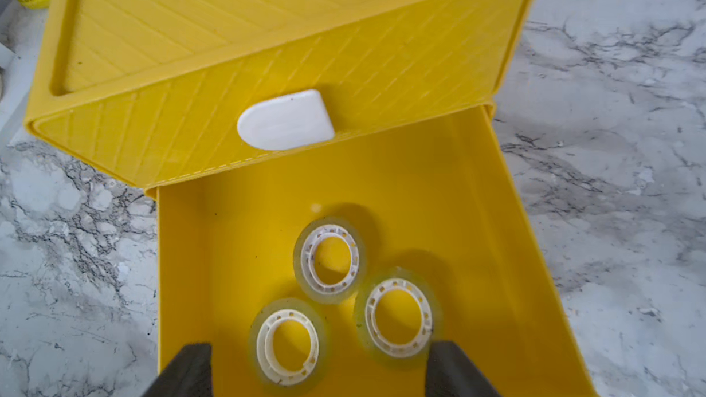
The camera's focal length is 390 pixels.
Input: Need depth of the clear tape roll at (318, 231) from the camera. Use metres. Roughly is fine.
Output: approximately 0.23 m
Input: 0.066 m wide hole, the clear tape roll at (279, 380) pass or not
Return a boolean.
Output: true
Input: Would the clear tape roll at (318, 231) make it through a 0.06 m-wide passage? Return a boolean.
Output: true
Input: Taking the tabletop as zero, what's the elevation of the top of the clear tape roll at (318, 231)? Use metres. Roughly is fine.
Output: approximately 0.10 m
